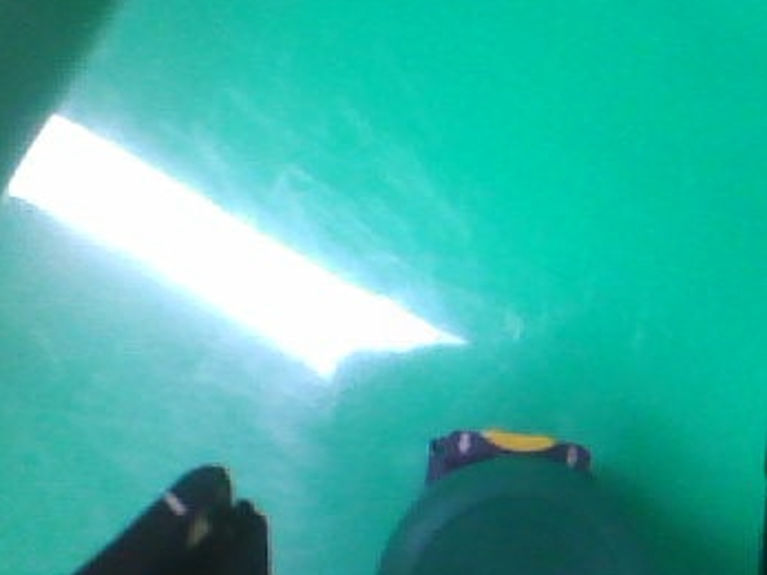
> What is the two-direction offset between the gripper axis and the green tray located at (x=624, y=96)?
That's 2.5 centimeters right and 1.9 centimeters up.
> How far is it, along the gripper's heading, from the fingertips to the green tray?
About 13.0 centimeters.
